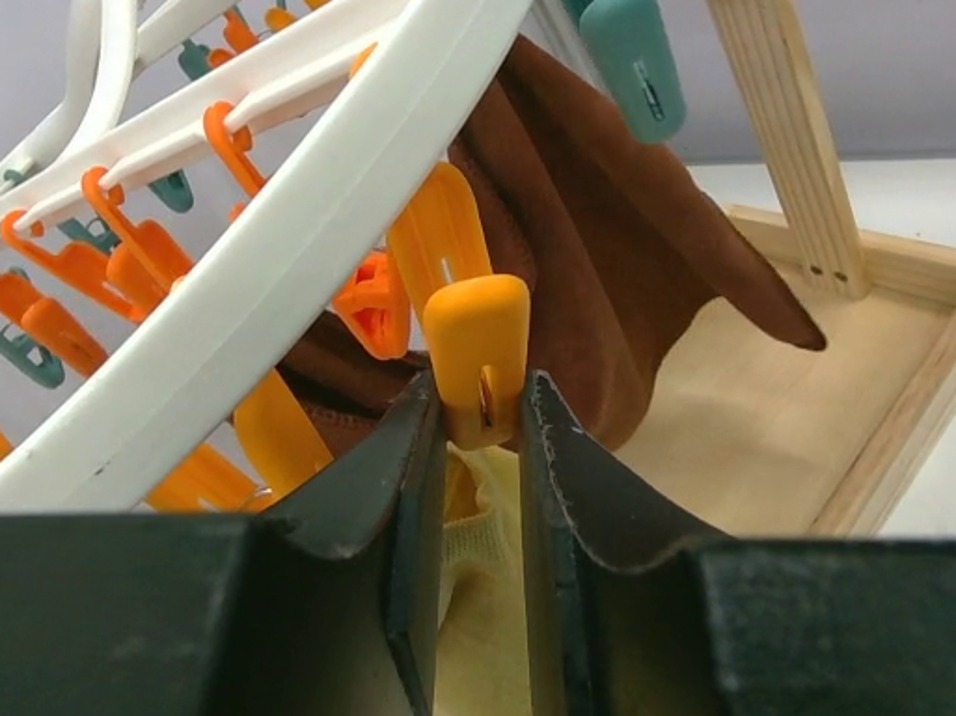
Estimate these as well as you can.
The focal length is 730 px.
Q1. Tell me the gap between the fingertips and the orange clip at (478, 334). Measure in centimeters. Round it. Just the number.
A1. 3

